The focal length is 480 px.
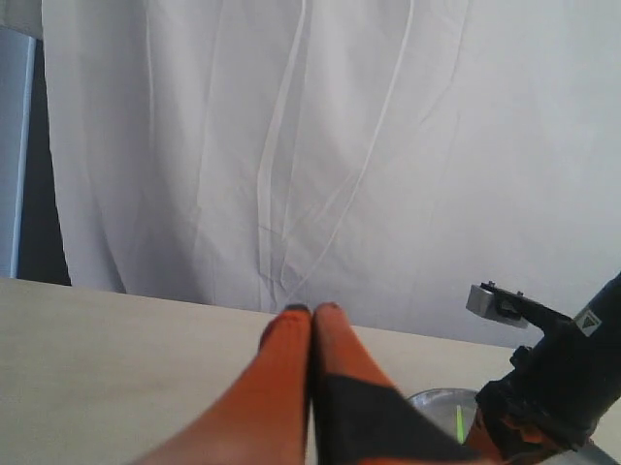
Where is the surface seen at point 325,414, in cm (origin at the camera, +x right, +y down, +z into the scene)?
(0.3, 3.3, 7.9)

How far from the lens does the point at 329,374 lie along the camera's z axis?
0.084 m

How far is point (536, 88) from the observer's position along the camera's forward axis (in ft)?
2.369

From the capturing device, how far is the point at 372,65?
704mm

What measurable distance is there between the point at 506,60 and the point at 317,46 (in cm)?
28.0

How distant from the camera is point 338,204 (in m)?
0.752

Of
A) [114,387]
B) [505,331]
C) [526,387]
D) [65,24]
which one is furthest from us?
[505,331]

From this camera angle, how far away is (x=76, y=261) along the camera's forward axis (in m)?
0.733

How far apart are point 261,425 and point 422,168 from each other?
27.94 inches

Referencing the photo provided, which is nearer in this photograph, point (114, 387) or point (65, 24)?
point (114, 387)

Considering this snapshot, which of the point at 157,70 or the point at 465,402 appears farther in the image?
the point at 157,70

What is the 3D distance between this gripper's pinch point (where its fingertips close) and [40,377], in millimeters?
416

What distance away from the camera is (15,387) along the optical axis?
0.415m

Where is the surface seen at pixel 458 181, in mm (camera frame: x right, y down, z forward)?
(236, -46, 754)

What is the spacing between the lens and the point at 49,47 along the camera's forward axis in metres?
0.685

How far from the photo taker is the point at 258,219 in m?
0.748

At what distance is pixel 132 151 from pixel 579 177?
69.4 centimetres

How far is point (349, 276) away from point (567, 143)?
0.396 meters

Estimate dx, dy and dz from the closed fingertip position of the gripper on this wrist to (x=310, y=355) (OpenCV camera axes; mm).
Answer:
(-1, -2, -22)

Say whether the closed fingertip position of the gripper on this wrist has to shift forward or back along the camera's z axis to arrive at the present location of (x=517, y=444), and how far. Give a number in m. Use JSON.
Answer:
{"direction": "forward", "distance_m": 0.201}

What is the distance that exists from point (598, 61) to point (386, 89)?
1.033ft

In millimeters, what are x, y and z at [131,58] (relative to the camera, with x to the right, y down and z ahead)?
(-253, -218, 688)

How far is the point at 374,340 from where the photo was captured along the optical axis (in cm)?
64.5

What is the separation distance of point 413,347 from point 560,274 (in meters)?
0.328

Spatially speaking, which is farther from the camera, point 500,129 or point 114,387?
point 500,129

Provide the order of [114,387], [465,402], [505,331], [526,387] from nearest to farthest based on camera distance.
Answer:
[526,387] < [114,387] < [465,402] < [505,331]

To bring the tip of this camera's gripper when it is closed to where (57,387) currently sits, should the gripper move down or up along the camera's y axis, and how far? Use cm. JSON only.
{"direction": "down", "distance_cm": 12.5}
